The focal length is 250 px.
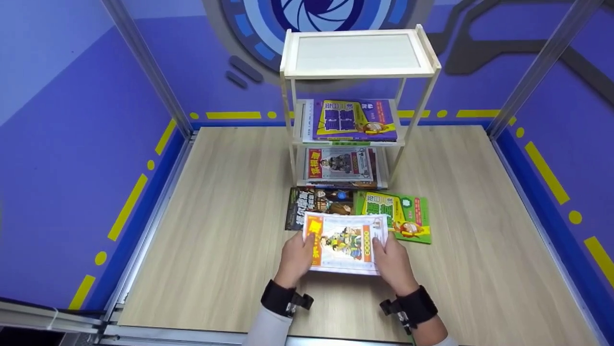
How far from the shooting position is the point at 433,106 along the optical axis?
0.921 m

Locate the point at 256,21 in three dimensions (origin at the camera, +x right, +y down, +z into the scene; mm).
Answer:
(-133, -417, 721)

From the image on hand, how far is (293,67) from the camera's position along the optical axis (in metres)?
0.521

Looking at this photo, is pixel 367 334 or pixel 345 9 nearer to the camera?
pixel 367 334

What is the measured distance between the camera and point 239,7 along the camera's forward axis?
0.696 metres

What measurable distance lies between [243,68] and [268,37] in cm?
14.1

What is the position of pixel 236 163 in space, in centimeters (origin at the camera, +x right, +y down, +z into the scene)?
(-24.3, -1.8, 92.5)

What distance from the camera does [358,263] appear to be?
595 mm

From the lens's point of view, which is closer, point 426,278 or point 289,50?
point 289,50

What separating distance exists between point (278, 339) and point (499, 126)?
1.009m

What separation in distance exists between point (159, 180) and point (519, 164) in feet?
4.094

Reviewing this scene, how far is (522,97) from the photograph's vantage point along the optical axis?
834mm

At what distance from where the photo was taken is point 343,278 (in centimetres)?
66.6

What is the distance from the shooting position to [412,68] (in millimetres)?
501

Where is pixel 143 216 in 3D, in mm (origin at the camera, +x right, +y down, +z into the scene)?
(-522, 158, 827)

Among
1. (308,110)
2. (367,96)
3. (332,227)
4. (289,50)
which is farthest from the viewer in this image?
(367,96)

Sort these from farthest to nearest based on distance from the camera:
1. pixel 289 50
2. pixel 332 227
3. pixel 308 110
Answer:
pixel 308 110 → pixel 332 227 → pixel 289 50

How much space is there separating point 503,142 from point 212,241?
1.075 meters

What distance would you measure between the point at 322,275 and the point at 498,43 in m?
0.824

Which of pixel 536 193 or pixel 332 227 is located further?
pixel 536 193

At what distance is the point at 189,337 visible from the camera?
61.6 cm

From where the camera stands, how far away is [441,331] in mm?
480

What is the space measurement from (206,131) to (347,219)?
68.6 centimetres
